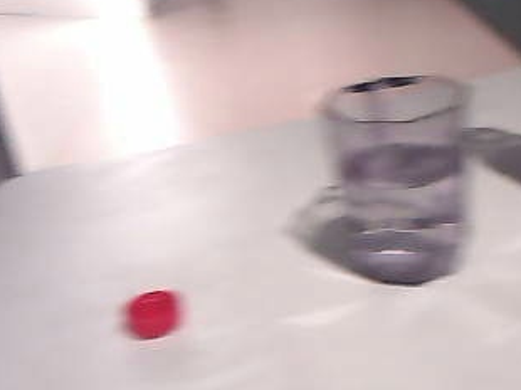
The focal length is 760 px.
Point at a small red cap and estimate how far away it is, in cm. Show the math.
Position in the image: (150, 311)
Opposite edges: (126, 315), (178, 315)
Size in pixels = 178 − 126 = 52 px
Physical size ≈ 2.9 cm
Depth = focal length × physical size / size in pixels = 760 × 2.9 / 52 = 42.4 cm
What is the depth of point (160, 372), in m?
0.398
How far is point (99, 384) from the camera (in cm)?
39.7
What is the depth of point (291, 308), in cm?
44.0
